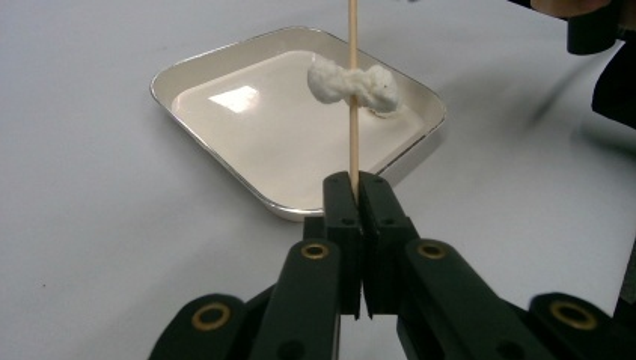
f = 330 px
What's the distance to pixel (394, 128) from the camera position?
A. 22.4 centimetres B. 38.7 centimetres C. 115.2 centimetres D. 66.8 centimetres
A
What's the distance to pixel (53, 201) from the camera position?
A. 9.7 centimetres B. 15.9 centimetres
B
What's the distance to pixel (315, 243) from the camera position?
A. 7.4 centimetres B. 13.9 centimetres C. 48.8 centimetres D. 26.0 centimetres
A
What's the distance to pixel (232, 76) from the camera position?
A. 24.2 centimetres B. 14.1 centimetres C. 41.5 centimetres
A
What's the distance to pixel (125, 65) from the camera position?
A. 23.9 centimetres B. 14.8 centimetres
A
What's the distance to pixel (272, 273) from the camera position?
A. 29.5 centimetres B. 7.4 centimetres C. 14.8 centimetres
C
